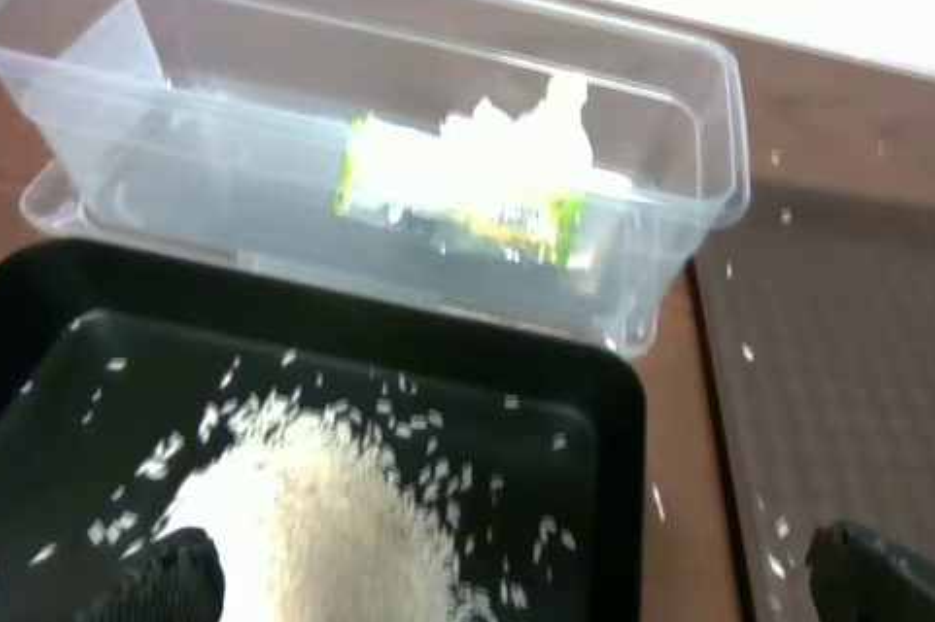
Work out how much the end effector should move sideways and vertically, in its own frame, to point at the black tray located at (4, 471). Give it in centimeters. 20.0cm to the left; 8.5cm down
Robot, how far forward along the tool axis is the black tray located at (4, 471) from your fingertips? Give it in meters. 0.127m
